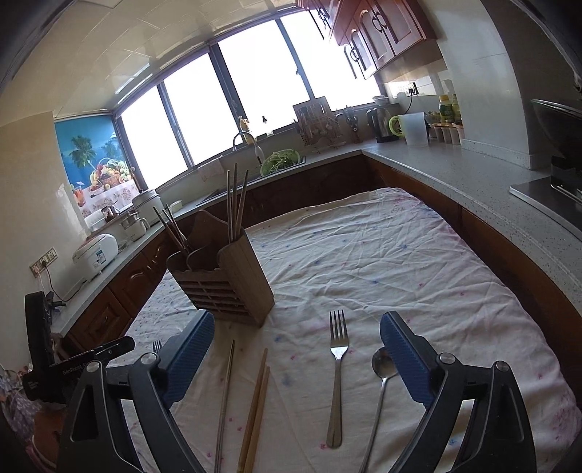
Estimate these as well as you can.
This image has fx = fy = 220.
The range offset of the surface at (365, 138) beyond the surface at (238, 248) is 1.172 metres.
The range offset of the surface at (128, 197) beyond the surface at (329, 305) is 1.475 metres.
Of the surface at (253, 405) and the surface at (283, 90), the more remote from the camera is the surface at (283, 90).
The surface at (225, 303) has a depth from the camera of 0.334 metres.
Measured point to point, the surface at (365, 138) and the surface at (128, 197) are 2.301 metres apart.
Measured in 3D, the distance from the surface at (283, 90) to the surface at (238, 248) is 1.912 metres.
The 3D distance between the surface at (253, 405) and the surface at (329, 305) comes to 0.181 metres.
